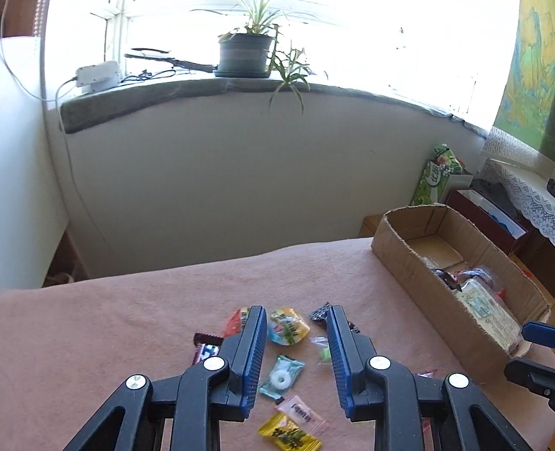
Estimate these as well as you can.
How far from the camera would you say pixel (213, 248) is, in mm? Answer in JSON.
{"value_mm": 783}
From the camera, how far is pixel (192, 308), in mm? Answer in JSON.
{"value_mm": 266}
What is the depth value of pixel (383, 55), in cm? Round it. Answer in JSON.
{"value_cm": 129}
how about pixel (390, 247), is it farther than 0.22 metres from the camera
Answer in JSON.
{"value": true}
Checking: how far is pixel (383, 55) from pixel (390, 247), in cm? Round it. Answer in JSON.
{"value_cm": 154}
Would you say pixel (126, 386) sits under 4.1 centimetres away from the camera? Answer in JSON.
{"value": false}
